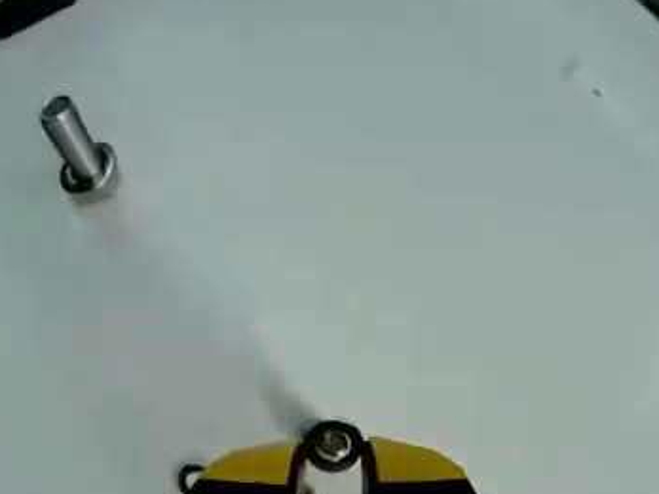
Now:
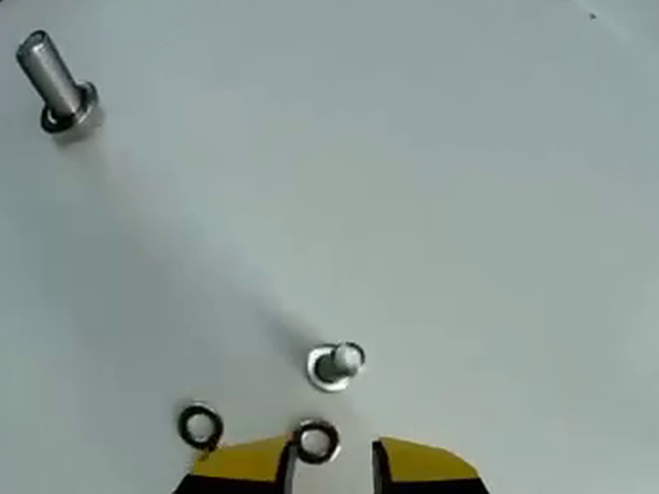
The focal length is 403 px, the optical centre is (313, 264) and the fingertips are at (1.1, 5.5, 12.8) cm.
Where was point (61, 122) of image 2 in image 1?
[81, 183]
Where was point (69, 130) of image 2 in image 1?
[88, 191]
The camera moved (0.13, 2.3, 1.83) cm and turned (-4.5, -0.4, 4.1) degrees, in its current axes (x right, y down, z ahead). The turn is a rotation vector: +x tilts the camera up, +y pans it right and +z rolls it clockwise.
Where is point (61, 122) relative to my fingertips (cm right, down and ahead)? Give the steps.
Match in image 1: (81, 183)
Lens distortion: too large to triangulate
Estimated depth ≈ 17.1 cm
Right of the camera ≈ -13.2 cm
Down from the camera ≈ -7.4 cm
From the fingertips = (right, down, depth) - fingertips = (-13.2, -7.4, 17.1) - (1.1, 5.5, 12.8) = (-14.3, -12.9, 4.3) cm
Between the fingers? no
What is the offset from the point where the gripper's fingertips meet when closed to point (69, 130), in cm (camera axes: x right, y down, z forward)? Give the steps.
Match in image 1: (88, 191)
Lens distortion: too large to triangulate
Estimated depth ≈ 17.1 cm
Right of the camera ≈ -12.6 cm
Down from the camera ≈ -6.9 cm
From the fingertips = (right, down, depth) - fingertips = (-12.6, -6.9, 17.1) - (1.1, 5.5, 12.8) = (-13.7, -12.4, 4.3) cm
Between the fingers? no
